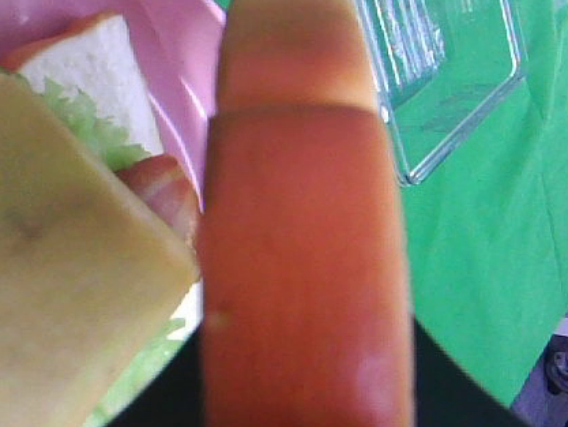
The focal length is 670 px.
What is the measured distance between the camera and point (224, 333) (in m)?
0.063

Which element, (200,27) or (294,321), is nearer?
(294,321)

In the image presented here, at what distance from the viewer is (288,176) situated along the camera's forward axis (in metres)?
0.063

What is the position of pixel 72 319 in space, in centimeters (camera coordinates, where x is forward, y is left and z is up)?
(17.7, 5.4, -2.7)

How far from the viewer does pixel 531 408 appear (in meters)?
2.132

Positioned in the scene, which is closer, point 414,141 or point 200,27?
point 200,27

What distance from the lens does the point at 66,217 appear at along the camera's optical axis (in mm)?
173

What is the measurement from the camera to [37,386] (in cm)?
17.4

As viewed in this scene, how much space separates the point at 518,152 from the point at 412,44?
0.469 ft

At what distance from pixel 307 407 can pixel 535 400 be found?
90.70 inches

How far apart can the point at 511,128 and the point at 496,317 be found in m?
0.120

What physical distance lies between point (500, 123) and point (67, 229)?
316mm

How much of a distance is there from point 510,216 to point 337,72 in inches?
15.41

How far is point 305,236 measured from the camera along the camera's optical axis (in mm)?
62

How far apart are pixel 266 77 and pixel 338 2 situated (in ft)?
0.062

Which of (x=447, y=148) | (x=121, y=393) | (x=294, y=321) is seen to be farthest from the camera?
(x=447, y=148)

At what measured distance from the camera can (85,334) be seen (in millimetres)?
180

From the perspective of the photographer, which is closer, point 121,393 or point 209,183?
point 209,183

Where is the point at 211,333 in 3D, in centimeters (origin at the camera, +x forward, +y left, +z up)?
(6.3, 0.7, -1.1)

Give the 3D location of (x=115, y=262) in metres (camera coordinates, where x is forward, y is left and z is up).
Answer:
(0.184, 0.045, -0.013)

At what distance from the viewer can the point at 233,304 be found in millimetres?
63

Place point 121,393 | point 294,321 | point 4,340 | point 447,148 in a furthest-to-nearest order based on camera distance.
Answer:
point 447,148 > point 121,393 > point 4,340 > point 294,321

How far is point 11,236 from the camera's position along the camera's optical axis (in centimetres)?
16.4
